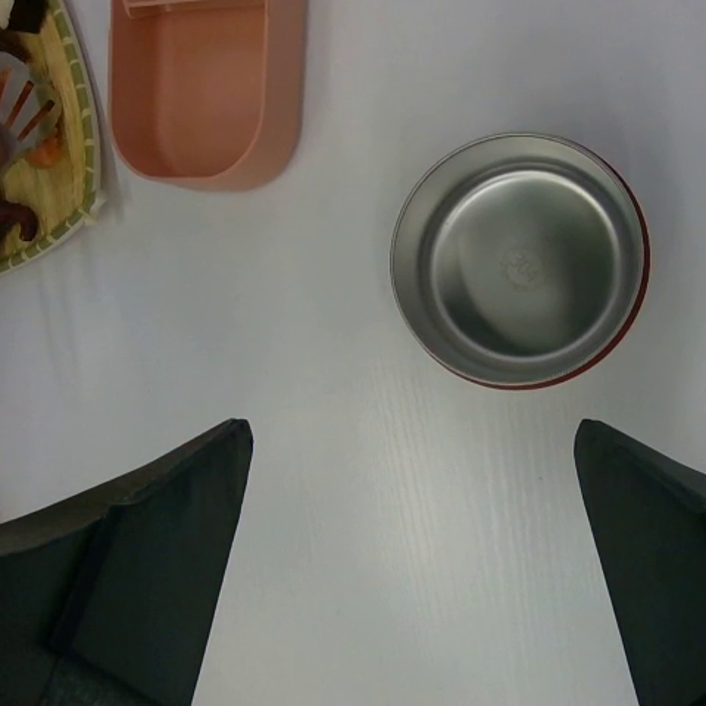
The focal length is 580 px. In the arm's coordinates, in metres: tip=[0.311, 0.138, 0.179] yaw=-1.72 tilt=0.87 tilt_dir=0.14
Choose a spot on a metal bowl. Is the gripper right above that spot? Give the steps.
Metal bowl: at (518, 258)
Spot straight below the gripper: (497, 390)
Gap right in the picture ≈ 0.003 m
Gap up in the picture ≈ 0.064 m
Picture right, in the arm's axes = (cos(yaw), sin(yaw)) = (cos(-1.72), sin(-1.72)) = (-0.149, -0.989)
Picture up, in the arm's axes = (-sin(yaw), cos(yaw)) = (0.989, -0.149)
Move = gap right * picture right + gap up * picture up = 0.003 * (-0.149, -0.989) + 0.064 * (0.989, -0.149) = (0.063, -0.013) m
New position = tip + move = (0.311, 0.138) + (0.063, -0.013) = (0.374, 0.125) m
Length of the move = sqrt(0.063^2 + (-0.013)^2) = 0.064 m
Lined up (within 0.02 m)? 0.064 >= 0.02, so no
